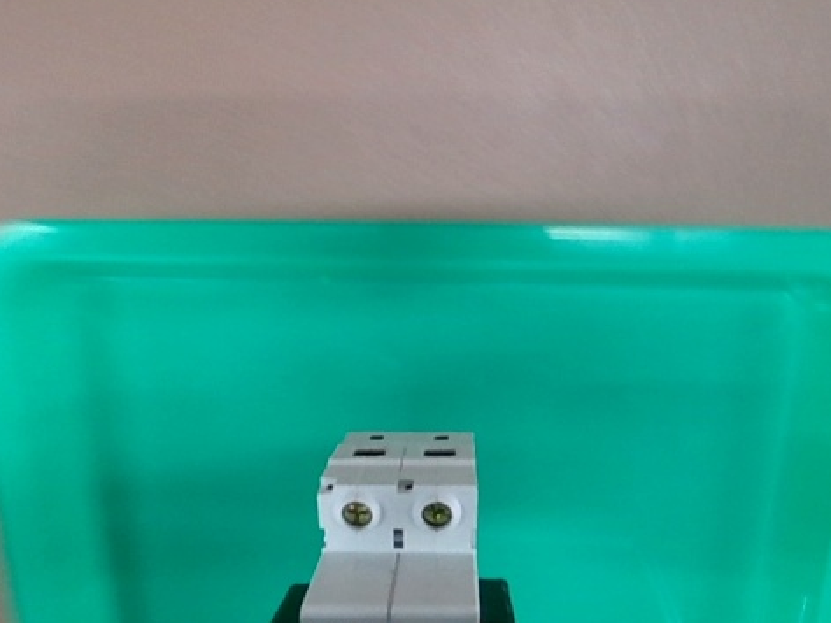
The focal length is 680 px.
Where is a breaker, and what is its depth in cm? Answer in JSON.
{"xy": [391, 602], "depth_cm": 13.4}
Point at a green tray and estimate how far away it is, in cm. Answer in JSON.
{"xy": [679, 397], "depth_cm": 26.1}
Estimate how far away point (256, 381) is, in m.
0.270
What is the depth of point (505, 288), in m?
0.254
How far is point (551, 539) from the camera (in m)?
0.281
